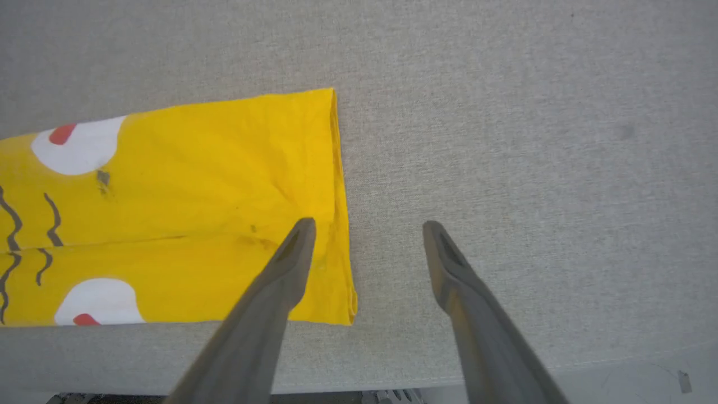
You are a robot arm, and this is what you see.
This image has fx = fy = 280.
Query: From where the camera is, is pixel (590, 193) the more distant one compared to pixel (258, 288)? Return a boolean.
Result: True
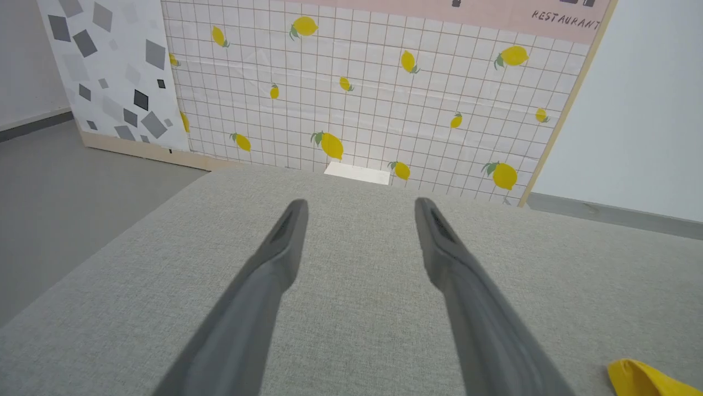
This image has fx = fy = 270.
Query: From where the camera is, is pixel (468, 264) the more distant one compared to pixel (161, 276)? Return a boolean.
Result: False
